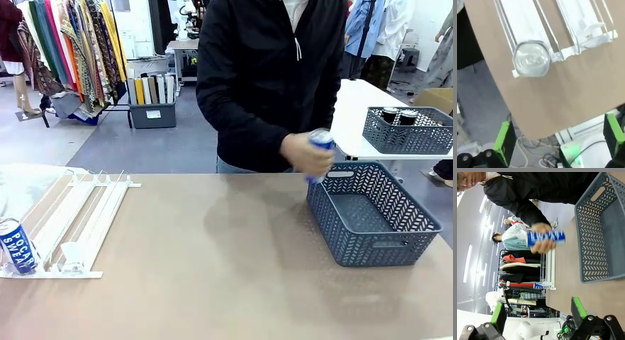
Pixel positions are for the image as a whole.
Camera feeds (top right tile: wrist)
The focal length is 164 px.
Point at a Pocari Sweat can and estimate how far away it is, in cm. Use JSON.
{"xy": [532, 58], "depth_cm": 21.3}
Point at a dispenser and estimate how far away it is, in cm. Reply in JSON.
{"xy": [574, 8], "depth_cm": 33.3}
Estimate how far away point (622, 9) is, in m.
0.341
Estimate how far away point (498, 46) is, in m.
0.346
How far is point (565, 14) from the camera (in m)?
0.335
